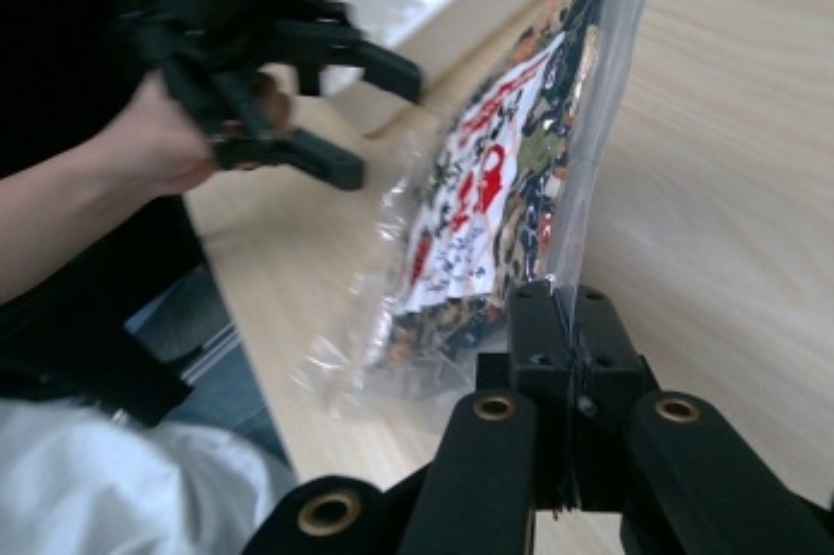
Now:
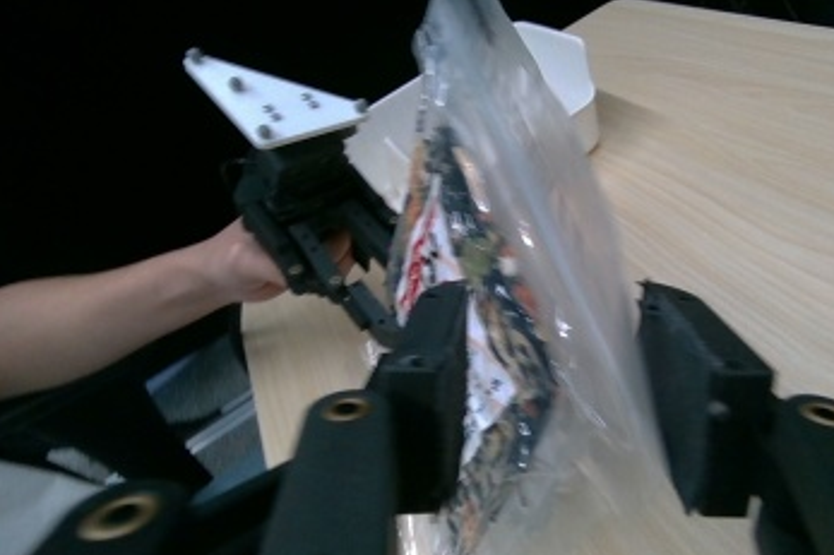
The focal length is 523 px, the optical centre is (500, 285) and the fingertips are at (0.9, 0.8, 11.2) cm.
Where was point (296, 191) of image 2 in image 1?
[216, 27]
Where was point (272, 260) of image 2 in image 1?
[198, 130]
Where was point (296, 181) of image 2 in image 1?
[213, 15]
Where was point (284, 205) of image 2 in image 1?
[211, 50]
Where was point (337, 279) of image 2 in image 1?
[269, 134]
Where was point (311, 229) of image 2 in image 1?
[241, 80]
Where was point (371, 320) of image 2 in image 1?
[326, 162]
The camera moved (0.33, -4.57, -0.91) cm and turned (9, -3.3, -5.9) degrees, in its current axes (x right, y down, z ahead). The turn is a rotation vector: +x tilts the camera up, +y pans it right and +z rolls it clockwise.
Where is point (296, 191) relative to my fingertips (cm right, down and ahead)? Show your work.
Same point in image 1: (216, 27)
Lens distortion: small
Without the rotation = (216, 27) rotated by (-9, 3.3, 5.9) degrees = (291, 104)
Shift in y = 104 - 191 = -87 px
Pixels from centre = 104 - 285 = -181 px
Depth = (focal length * move down - pixels from centre * move ahead) / shift = (523 * (-4.57) - (-181) * (-0.91)) / (-87) = (-2390.11 - 164.71) / (-87) = -2554.82 / (-87) = 29.4 cm
Right of the camera = (x - centre x) * depth / focal length = (296 - 500) * 29.4 / 523 = -11.5 cm
Down from the camera = (y - centre y) * depth / focal length = (191 - 285) * 29.4 / 523 = -5.3 cm
Offset = (right, down, depth) - fingertips = (-11.5, -5.3, 29.4) - (0.9, 0.8, 11.2) = (-12.4, -6.1, 18.2) cm
Between the fingers? no
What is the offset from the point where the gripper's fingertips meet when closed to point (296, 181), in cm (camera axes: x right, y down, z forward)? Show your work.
Same point in image 1: (213, 15)
Lens distortion: small
Without the rotation = (213, 15) rotated by (-9, 3.3, 5.9) degrees = (291, 94)
Shift in y = 94 - 181 = -87 px
Pixels from centre = 94 - 285 = -191 px
Depth = (focal length * move down - pixels from centre * move ahead) / shift = (523 * (-4.57) - (-191) * (-0.91)) / (-87) = (-2390.11 - 173.81) / (-87) = -2563.92 / (-87) = 29.5 cm
Right of the camera = (x - centre x) * depth / focal length = (296 - 500) * 29.5 / 523 = -11.5 cm
Down from the camera = (y - centre y) * depth / focal length = (181 - 285) * 29.5 / 523 = -5.9 cm
Offset = (right, down, depth) - fingertips = (-11.5, -5.9, 29.5) - (0.9, 0.8, 11.2) = (-12.4, -6.7, 18.3) cm
Between the fingers? no
